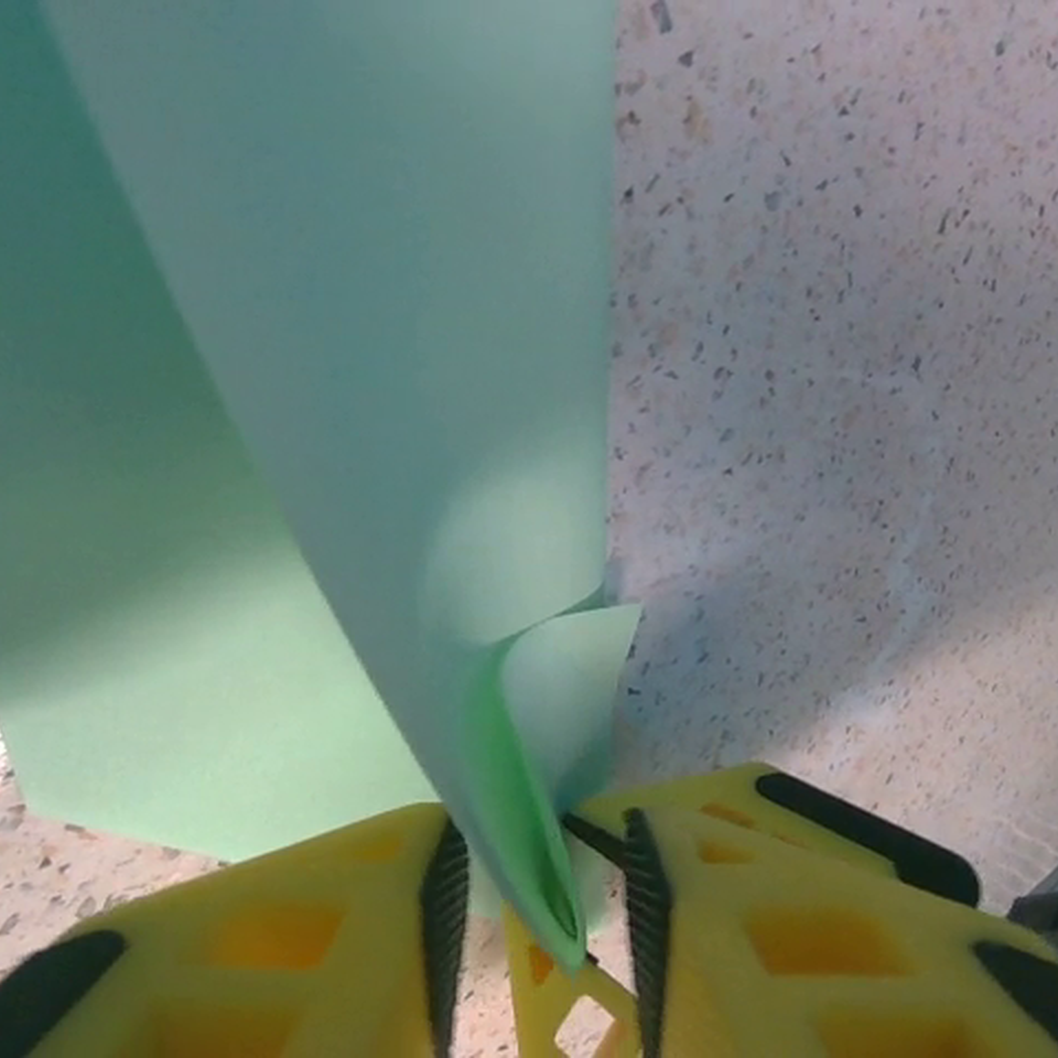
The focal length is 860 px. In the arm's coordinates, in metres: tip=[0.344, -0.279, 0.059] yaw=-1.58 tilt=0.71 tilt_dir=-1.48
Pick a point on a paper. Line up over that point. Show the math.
Paper: pixel (274, 331)
Spot straight below the gripper: (339, 661)
Offset right in the image ≈ -0.002 m
Offset up in the image ≈ 0.048 m
Image right, in the arm's axes = (cos(yaw), sin(yaw)) = (cos(-1.58), sin(-1.58)) = (-0.009, -1.000)
Image up, in the arm's axes = (-sin(yaw), cos(yaw)) = (1.000, -0.009)
Move = offset right × image right + offset up × image up = -0.002 × (-0.009, -1.000) + 0.048 × (1.000, -0.009) = (0.048, 0.002) m
Target = tip + move = (0.344, -0.279) + (0.048, 0.002) = (0.392, -0.277) m
Distance to move = √(0.048² + 0.002²) = 0.048 m
Already lined up (within 0.02 m)? 0.048 ≥ 0.02, so no
